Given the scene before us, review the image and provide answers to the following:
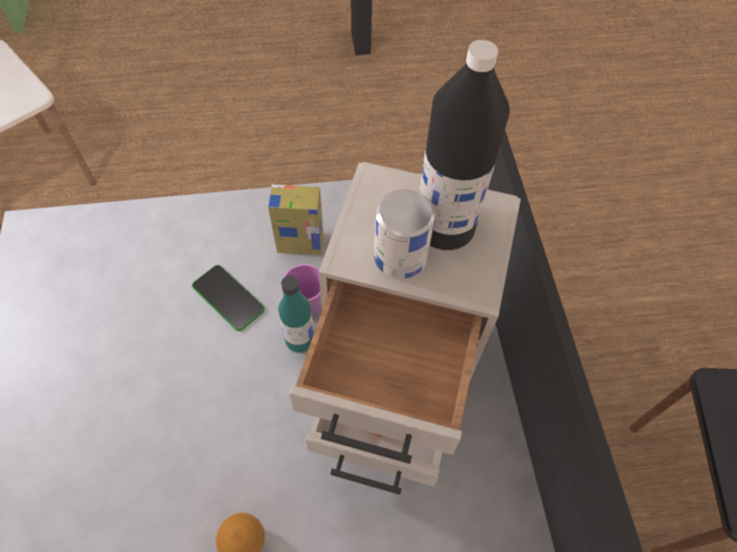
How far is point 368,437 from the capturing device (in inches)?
42.31

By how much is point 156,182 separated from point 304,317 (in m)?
1.649

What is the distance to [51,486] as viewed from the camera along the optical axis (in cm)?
111.6

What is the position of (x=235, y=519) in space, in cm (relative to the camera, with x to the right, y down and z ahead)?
(-21.9, 40.1, 103.0)

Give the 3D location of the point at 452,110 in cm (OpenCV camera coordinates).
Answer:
(9.2, -18.0, 67.9)

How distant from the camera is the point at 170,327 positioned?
1279mm

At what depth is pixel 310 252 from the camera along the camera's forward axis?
4.481 feet

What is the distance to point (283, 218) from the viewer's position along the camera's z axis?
1260 mm

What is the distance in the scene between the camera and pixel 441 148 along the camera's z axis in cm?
72.1

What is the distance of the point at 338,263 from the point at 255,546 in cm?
50.2

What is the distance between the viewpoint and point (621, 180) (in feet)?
8.492

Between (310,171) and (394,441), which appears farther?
(310,171)

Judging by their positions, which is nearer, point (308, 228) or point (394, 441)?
point (394, 441)

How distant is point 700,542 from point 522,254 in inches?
41.82

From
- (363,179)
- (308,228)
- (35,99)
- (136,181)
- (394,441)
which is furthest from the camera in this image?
(136,181)

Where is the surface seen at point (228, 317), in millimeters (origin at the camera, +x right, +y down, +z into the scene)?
(-286, 86, 1283)

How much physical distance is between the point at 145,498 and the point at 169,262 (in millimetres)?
493

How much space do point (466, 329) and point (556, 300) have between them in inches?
6.91

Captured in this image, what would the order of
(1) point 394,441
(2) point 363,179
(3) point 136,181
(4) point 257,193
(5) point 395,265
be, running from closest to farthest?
(5) point 395,265
(2) point 363,179
(1) point 394,441
(4) point 257,193
(3) point 136,181

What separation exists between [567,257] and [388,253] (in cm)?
174.5

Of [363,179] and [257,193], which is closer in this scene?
[363,179]

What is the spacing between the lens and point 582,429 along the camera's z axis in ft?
2.959

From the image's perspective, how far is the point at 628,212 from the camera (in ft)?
8.225
